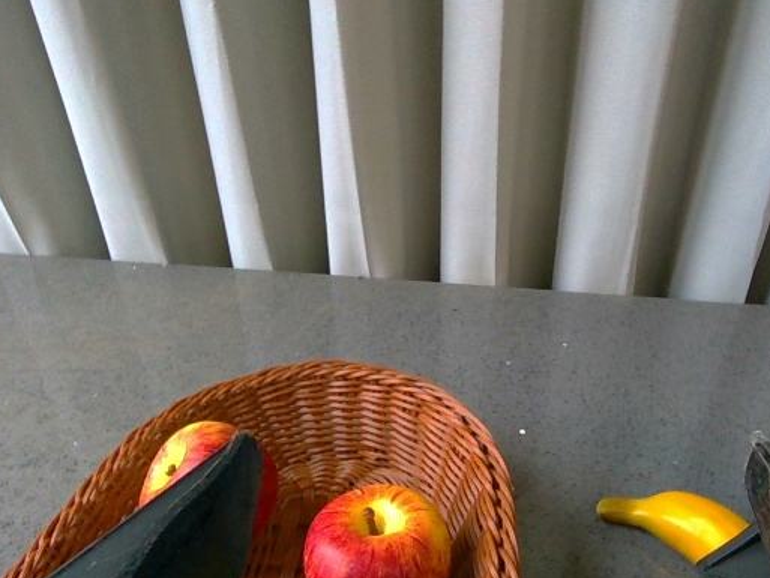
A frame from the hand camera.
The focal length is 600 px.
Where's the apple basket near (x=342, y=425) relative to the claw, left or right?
left
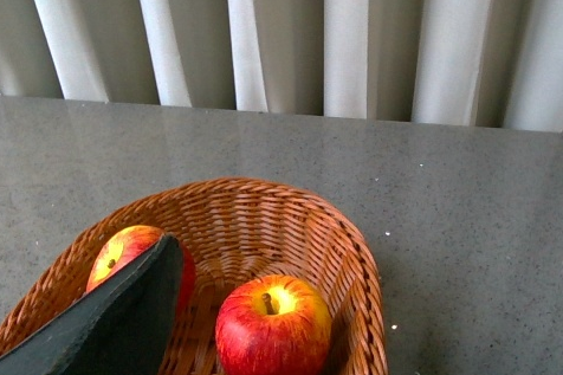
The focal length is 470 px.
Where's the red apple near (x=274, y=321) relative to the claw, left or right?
left
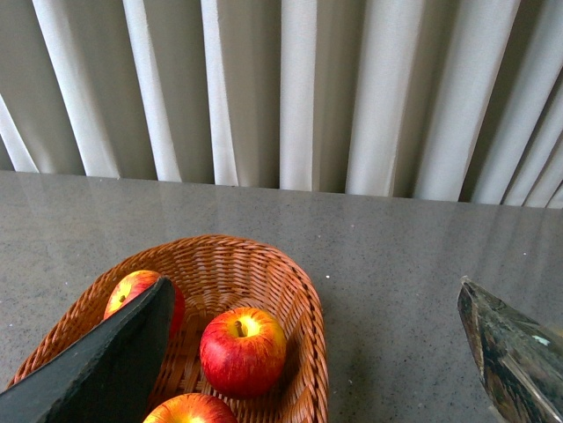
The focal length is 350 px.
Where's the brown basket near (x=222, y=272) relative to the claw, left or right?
left
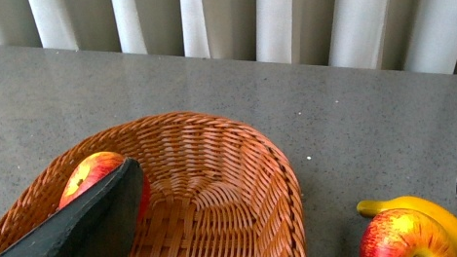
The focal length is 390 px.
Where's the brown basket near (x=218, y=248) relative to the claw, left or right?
left
